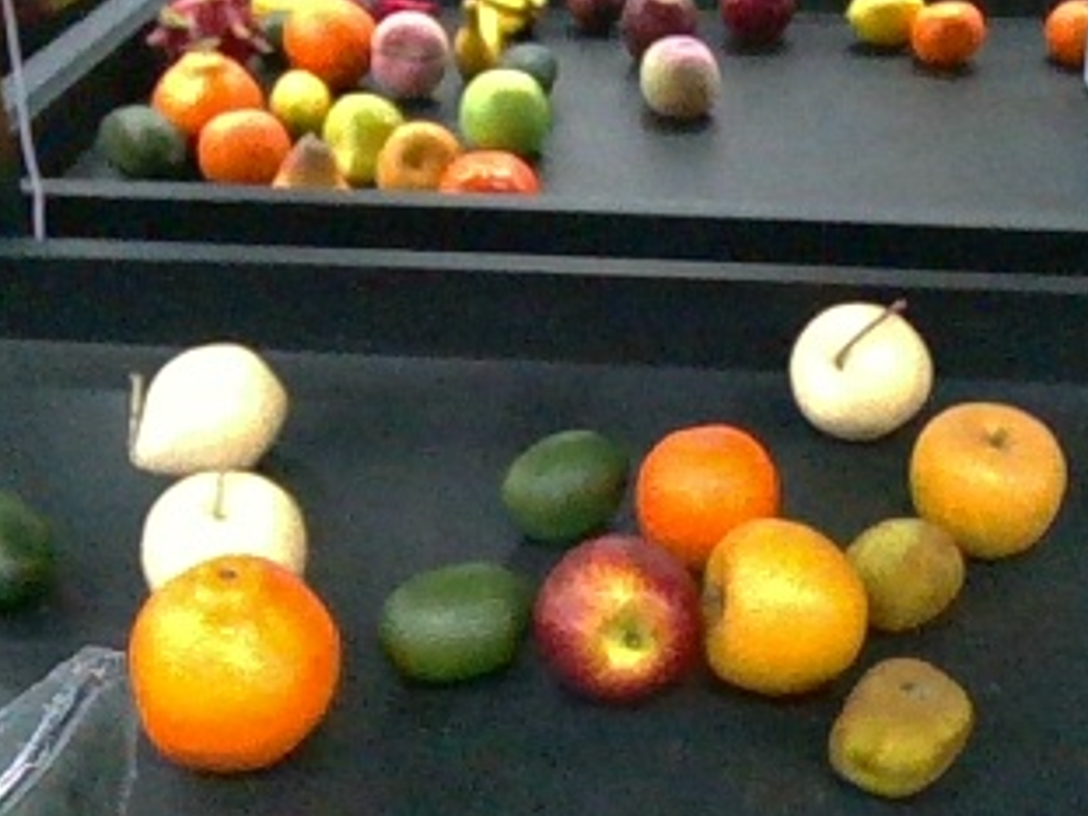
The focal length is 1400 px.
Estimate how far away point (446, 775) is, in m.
0.653
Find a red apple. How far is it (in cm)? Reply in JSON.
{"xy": [620, 600], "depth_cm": 68.7}
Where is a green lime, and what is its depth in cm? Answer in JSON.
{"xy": [456, 621], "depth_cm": 69.6}
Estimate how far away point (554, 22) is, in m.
1.745
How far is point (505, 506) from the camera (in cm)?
81.1
